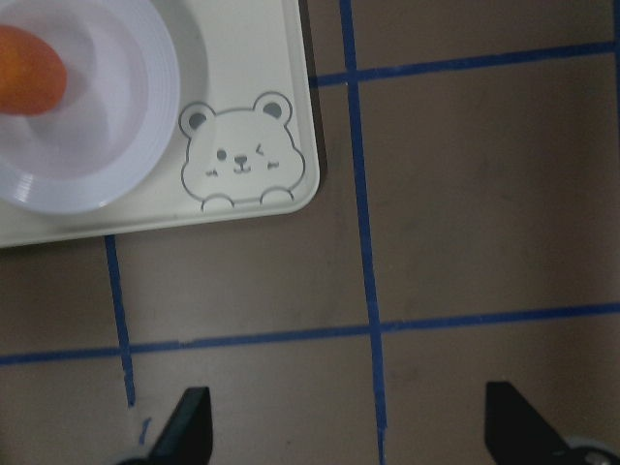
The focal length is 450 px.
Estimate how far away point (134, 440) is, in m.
0.447
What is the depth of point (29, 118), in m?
0.418
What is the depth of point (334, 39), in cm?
39.9
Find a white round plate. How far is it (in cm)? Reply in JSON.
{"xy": [70, 159], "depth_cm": 42.1}
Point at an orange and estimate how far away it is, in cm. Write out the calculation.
Position in the image: (33, 72)
Endpoints: (33, 35), (33, 114)
Apparent size = 114 - 35 = 79 px
True size ≈ 6.6 cm
Depth = focal length × true size / apparent size = 450 × 6.6 / 79 = 37.6 cm
